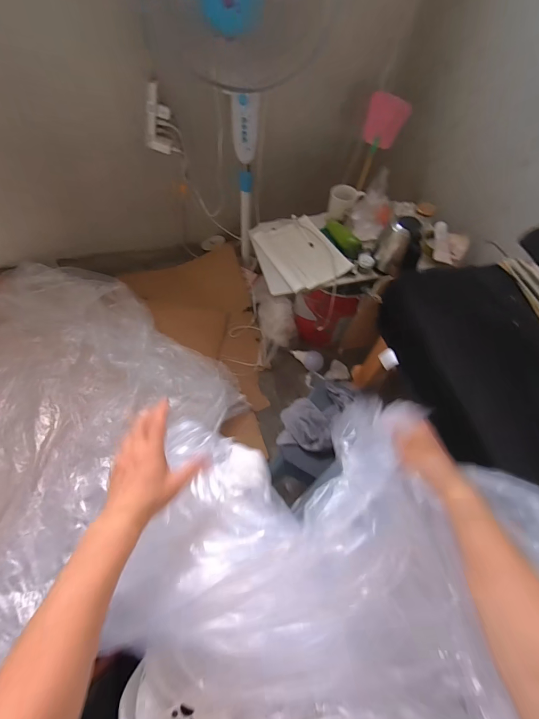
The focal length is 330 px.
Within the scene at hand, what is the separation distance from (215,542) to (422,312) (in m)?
0.488

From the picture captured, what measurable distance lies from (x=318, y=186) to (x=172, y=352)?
92.8 centimetres

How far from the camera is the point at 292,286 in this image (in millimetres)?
893

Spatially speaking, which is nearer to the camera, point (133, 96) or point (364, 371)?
point (364, 371)

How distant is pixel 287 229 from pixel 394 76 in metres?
0.615

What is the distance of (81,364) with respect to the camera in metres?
1.179

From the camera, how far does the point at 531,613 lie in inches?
12.13

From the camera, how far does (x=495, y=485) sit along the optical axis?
380mm

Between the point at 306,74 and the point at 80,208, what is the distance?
3.481 feet

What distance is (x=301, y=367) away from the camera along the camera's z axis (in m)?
1.242

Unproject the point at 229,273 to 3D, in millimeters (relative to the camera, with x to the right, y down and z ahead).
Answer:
(-175, -375, 1426)

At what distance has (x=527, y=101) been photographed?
30.46 inches

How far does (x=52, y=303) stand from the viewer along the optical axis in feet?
4.174

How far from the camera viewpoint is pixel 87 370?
3.842ft

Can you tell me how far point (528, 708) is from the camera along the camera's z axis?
0.285m

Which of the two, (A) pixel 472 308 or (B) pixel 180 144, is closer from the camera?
(A) pixel 472 308

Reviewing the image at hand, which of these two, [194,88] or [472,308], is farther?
[194,88]

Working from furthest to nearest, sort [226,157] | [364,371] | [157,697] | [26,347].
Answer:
1. [26,347]
2. [226,157]
3. [364,371]
4. [157,697]

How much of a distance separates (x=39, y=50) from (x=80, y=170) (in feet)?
1.180

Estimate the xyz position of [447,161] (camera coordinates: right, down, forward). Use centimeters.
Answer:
(54.9, -61.3, 101.2)

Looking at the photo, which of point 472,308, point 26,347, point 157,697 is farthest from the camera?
point 26,347

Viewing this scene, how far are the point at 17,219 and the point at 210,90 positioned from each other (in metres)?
1.029

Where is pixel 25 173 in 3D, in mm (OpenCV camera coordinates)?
(-948, -721, 1271)
